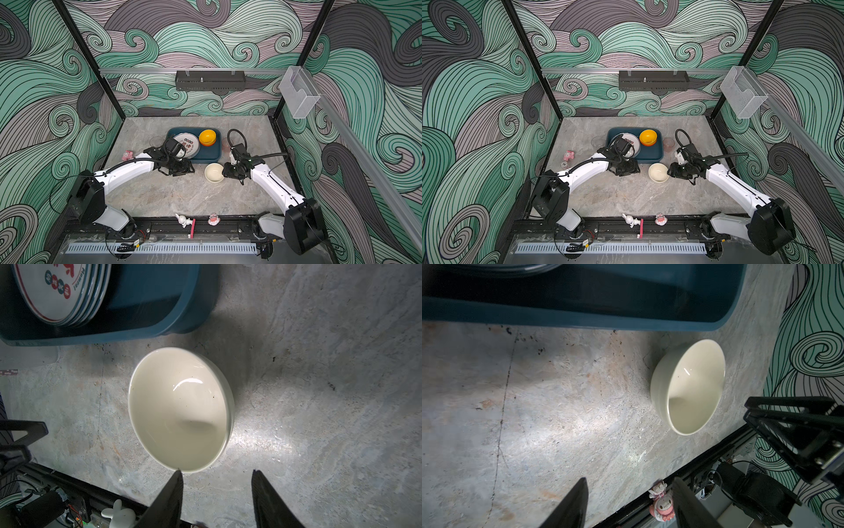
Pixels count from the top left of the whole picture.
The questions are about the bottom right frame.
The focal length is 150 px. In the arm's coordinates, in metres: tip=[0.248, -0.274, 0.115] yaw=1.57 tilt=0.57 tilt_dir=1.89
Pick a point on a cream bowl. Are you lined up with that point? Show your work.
Cream bowl: pixel (691, 385)
Where the gripper would land: (582, 421)
Gap right in the picture ≈ 0.172 m
Gap up in the picture ≈ 0.028 m
Picture right, in the arm's axes = (cos(yaw), sin(yaw)) = (cos(1.57), sin(1.57)) = (0.001, 1.000)
Picture up, in the arm's axes = (-sin(yaw), cos(yaw)) = (-1.000, 0.001)
Move = gap right * picture right + gap up * picture up = 0.172 * (0.001, 1.000) + 0.028 * (-1.000, 0.001) = (-0.028, 0.172) m
New position = tip + move = (0.248, -0.274) + (-0.028, 0.172) = (0.220, -0.102) m
Distance to move = sqrt((-0.028)^2 + 0.172^2) = 0.174 m
Lined up (within 0.02 m)? 0.174 >= 0.02, so no
